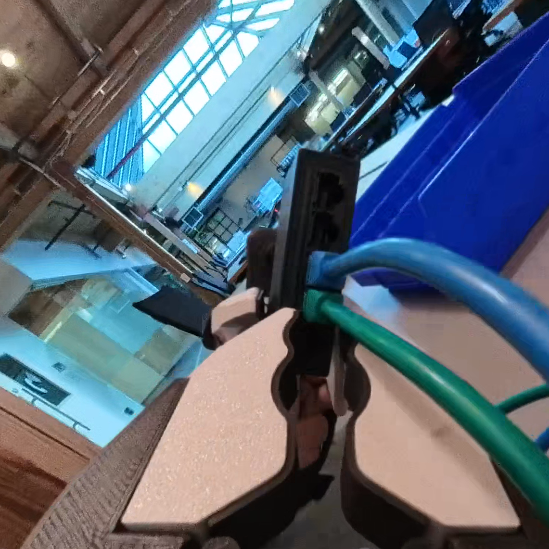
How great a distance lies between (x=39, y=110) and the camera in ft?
16.79

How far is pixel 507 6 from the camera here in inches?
71.46

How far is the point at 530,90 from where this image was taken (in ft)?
1.05

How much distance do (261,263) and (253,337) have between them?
0.20 m

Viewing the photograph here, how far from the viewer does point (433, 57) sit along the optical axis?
3351 mm

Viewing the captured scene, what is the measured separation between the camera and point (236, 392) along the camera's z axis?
0.290 ft

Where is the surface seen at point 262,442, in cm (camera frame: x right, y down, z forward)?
(-0.2, 3.4, 7.4)

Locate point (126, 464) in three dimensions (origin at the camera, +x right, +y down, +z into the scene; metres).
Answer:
(-0.028, 0.036, 0.072)

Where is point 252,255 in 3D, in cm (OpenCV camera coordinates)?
(-1.5, -1.0, 30.8)

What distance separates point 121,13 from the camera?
515.7cm

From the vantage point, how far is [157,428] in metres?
0.08

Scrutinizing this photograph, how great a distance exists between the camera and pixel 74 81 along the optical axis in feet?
16.39

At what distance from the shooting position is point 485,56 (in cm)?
481.0
